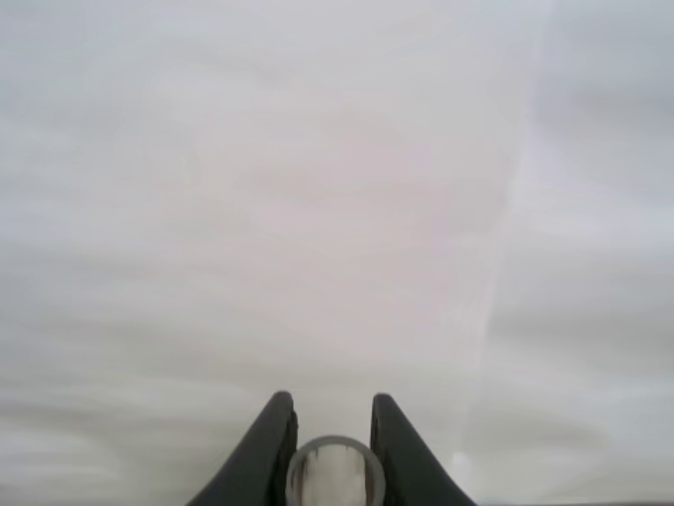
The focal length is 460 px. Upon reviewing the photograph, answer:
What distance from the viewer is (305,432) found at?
0.315 m

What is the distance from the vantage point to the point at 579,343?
0.965 ft

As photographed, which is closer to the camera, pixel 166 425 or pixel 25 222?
pixel 25 222

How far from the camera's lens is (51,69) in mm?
217

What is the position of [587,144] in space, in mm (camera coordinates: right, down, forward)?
(136, -59, 248)

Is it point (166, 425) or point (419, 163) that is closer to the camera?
point (419, 163)

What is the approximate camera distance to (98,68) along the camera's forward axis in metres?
0.218

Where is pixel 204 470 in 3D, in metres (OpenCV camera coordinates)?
(-0.096, 0.157, 0.327)

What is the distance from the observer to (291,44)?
0.219m

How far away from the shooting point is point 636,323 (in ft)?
0.963

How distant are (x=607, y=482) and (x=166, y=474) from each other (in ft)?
1.092

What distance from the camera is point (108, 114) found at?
22.7 centimetres

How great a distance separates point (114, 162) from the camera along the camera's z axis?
237mm

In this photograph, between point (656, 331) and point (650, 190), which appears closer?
point (650, 190)

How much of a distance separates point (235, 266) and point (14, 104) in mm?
136

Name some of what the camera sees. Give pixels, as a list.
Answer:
- tube [334,471]

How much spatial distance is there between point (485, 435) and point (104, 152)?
0.302 metres

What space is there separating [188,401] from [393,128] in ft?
0.711
